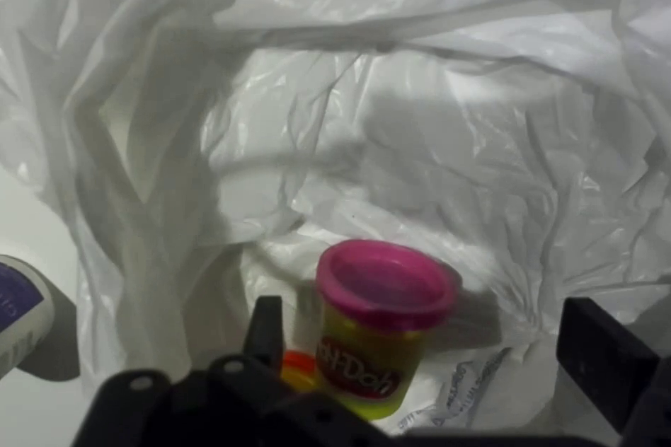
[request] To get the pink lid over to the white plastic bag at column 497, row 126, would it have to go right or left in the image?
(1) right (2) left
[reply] 1
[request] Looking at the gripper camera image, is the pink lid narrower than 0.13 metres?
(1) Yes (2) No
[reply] 1
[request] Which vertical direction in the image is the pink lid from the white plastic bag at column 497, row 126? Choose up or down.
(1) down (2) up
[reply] 1
